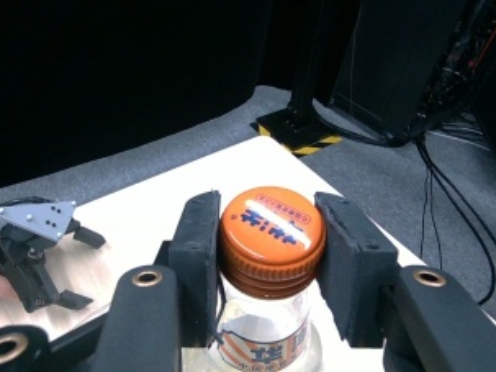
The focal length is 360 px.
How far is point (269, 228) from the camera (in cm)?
8.9
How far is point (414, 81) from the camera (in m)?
1.563
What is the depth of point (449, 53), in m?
1.690
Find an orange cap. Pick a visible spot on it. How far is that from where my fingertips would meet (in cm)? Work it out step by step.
Where the fingertips would meet: at (264, 217), depth ≈ 11.2 cm
Orange cap: at (272, 223), depth ≈ 9.0 cm
Forward = object depth - fingertip depth = 9.0 - 11.2 = -2.2 cm
Right of the fingertips ≈ 0.0 cm
Down from the fingertips ≈ 0.0 cm
Total distance = sqrt(forward^2 + right^2 + down^2) = sqrt((-2.2)^2 + 0.0^2 + 0.0^2) = 2.2 cm
